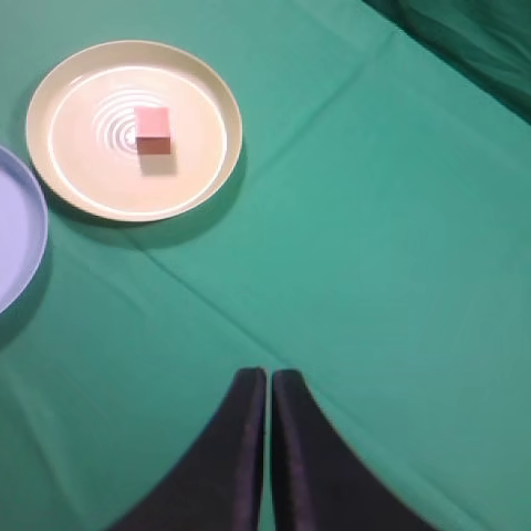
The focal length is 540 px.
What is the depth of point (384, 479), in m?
0.42
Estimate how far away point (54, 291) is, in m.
0.45
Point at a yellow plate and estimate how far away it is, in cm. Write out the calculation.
Location: (81, 141)
Edge pixels: (25, 131), (241, 131)
Span in the image = 241 - 25 = 216 px
Actual span ≈ 18.7 cm
Distance from the camera = focal length · actual span / span in the image = 540 · 18.7 / 216 = 46.8 cm
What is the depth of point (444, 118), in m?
0.55
